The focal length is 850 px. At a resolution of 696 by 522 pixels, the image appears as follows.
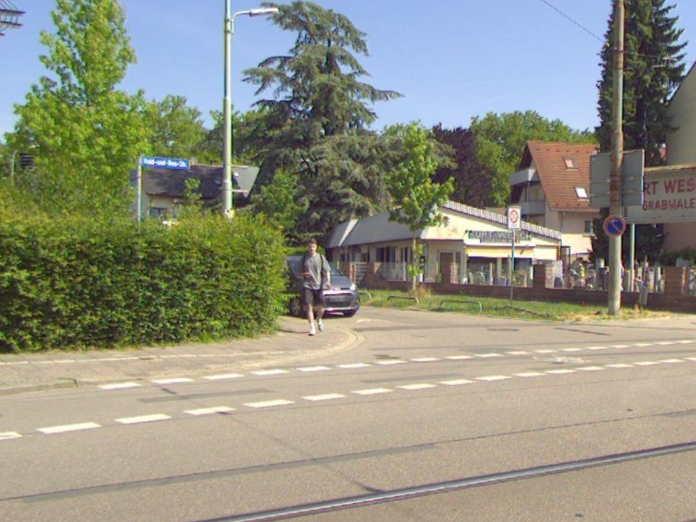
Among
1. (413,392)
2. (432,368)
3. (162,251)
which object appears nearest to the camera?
(413,392)

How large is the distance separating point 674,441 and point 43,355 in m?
8.34

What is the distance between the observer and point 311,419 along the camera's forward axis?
774 centimetres

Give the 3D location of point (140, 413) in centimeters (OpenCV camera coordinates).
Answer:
(-189, 134, 790)

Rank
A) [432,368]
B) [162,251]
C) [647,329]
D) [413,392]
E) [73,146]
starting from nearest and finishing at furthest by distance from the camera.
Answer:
[413,392]
[432,368]
[162,251]
[647,329]
[73,146]

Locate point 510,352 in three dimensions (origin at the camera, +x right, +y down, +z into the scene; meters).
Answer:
(2.54, 1.38, 13.22)

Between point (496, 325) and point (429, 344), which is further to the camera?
point (496, 325)

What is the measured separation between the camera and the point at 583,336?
1614 centimetres

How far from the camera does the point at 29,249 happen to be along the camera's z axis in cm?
1271

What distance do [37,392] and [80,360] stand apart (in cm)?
220

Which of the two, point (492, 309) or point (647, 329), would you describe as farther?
point (492, 309)

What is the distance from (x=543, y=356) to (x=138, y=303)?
639cm

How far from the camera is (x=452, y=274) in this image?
3695 cm

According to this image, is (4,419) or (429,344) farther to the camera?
(429,344)

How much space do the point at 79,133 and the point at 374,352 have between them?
14.5m

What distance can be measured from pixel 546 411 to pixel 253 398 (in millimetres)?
2941

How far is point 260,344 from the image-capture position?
45.2 feet

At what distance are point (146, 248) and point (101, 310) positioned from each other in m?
1.16

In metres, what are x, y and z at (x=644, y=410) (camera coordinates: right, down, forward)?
(2.95, 1.43, 8.33)

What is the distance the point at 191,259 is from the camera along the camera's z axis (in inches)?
570

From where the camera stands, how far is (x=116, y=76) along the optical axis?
2465cm

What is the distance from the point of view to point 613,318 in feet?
69.8

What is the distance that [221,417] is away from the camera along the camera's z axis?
764 centimetres
